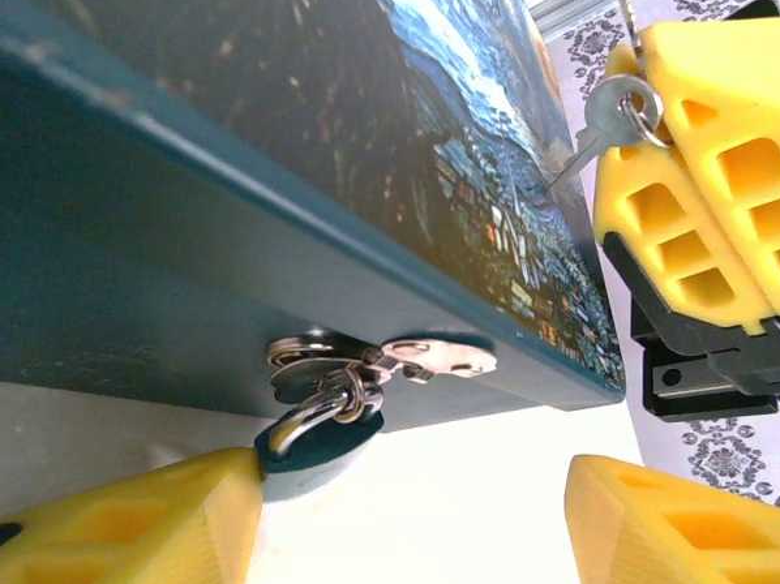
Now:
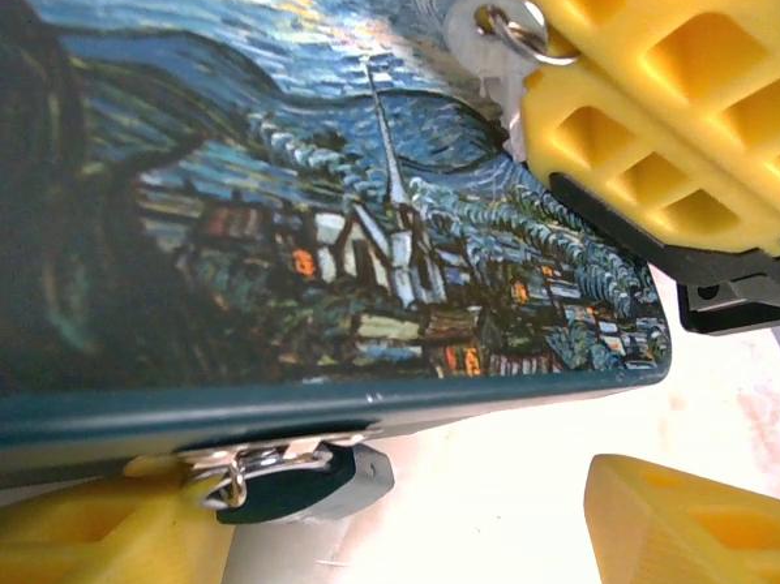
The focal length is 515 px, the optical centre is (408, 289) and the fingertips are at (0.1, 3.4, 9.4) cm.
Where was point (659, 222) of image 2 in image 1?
[674, 290]
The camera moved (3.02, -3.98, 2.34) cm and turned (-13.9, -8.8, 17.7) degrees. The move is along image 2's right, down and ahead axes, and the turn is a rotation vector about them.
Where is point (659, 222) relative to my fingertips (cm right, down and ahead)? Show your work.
Same point in image 1: (674, 290)
Lens distortion: small
Corrected for the turn = (674, 290) rotated by (13.9, 8.8, -17.7) degrees = (765, 49)
Parallax in y = 49 - 222 = -173 px
Pixels from centre = 49 - 289 = -240 px
Depth = (focal length * move down - pixels from centre * move ahead) / parallax = (515 * (-3.98) - (-240) * 2.34) / (-173) = (-2049.7 - (-561.6)) / (-173) = -1488.1 / (-173) = 8.6 cm
Right of the camera = (x - centre x) * depth / focal length = (659 - 408) * 8.6 / 515 = 4.2 cm
Down from the camera = (y - centre y) * depth / focal length = (222 - 289) * 8.6 / 515 = -1.1 cm
From the fingertips = (right, down, depth) - fingertips = (4.2, -1.1, 8.6) - (0.1, 3.4, 9.4) = (4.1, -4.5, -0.8) cm
Would closing now pinch that exact spot? no
